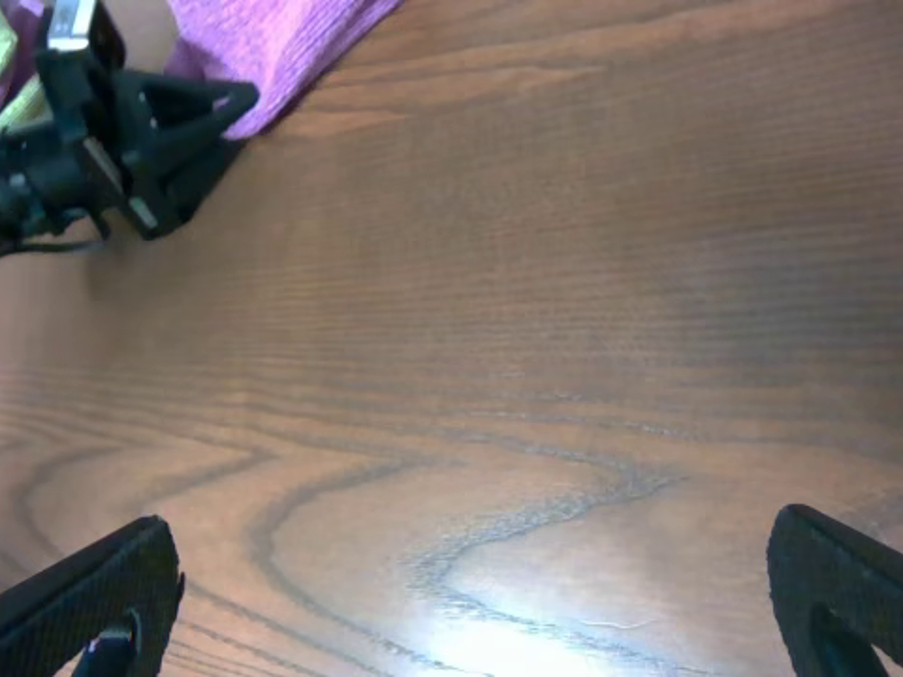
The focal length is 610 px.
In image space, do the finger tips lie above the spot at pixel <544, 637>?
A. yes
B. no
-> A.
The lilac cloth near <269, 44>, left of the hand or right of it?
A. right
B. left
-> B.
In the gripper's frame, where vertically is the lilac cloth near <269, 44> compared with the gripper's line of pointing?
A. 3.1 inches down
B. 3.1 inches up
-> B.
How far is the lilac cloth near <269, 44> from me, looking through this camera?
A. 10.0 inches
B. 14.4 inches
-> B.
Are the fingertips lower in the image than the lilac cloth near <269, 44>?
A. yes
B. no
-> A.
